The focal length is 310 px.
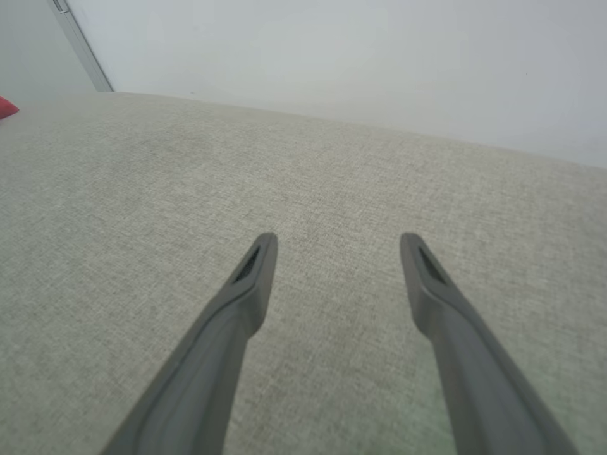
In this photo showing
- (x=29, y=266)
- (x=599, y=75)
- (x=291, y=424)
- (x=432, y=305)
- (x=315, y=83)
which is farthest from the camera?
(x=315, y=83)

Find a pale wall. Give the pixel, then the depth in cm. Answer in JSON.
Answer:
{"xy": [373, 62], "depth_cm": 38.6}

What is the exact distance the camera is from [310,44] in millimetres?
418

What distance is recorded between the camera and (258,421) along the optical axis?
103 millimetres

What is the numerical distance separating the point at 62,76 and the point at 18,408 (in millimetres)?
782

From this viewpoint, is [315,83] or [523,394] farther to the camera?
[315,83]

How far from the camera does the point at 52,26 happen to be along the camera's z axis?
0.625 m

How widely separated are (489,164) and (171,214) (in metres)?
0.212

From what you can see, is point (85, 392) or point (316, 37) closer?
point (85, 392)

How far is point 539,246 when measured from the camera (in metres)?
0.138

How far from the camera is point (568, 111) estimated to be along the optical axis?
0.979 ft

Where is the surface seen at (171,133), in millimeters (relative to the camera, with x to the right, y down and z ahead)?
(-119, -86, 288)

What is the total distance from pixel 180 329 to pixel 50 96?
773 mm

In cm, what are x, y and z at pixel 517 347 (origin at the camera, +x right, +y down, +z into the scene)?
(7.9, 4.4, 10.6)

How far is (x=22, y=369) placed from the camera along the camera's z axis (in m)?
0.130

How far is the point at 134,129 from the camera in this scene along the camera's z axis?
11.92 inches

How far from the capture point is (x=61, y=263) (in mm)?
172

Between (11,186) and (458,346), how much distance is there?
322 mm
